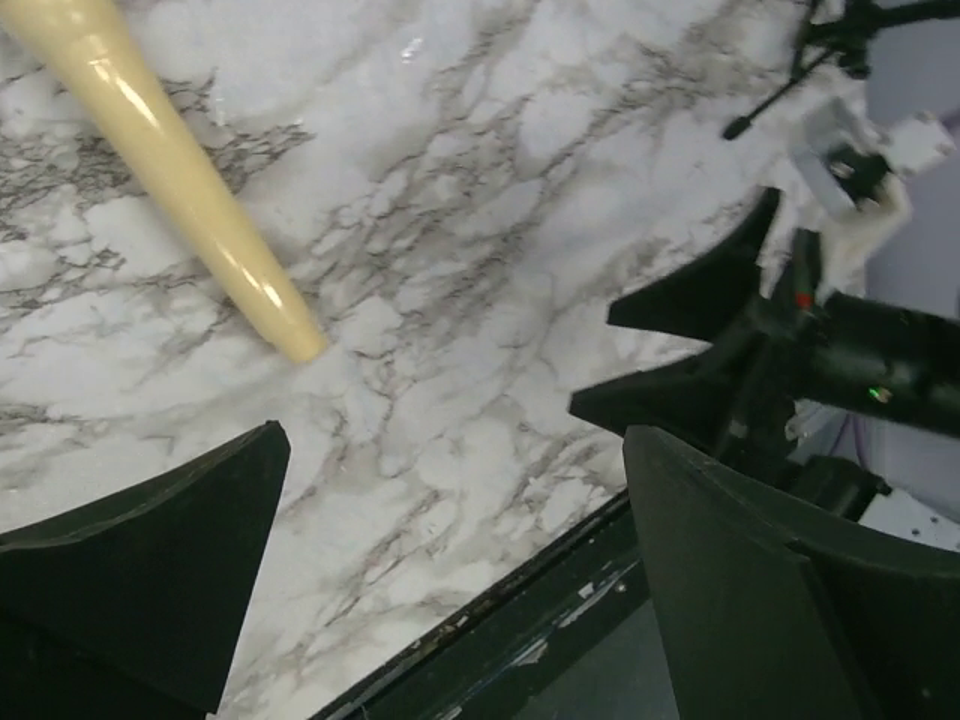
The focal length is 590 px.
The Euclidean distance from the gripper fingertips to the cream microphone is 0.246 m.
